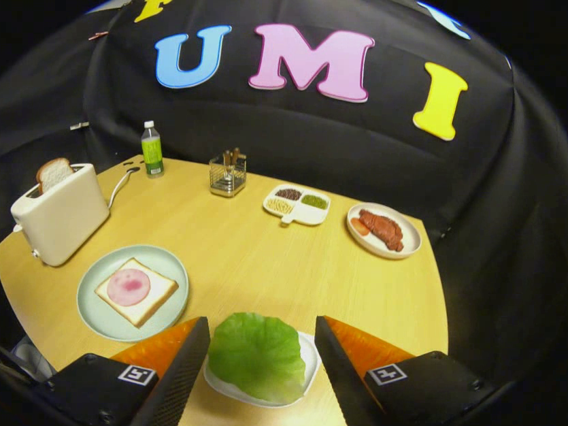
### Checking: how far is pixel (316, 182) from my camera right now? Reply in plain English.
Somewhere near 28.3 inches.

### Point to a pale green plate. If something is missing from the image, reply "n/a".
(99, 312)

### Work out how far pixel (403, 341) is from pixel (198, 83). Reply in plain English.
It's about 37.0 inches.

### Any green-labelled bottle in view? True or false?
True.

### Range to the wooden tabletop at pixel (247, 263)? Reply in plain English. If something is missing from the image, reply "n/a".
The wooden tabletop at pixel (247, 263) sits about 15.4 inches away.

